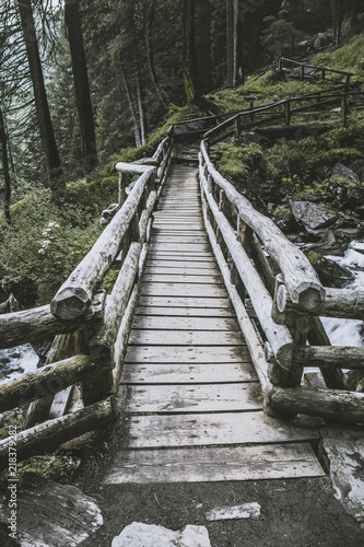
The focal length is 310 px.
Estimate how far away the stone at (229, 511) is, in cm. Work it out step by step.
Edge pixels: (205, 514), (261, 508)
Actual size ≈ 36.4 cm
Apparent size = √((261 - 205)² + (514 - 508)²) = 56 px
Depth = focal length · actual size / apparent size = 310 · 36.4 / 56 = 201.5 cm
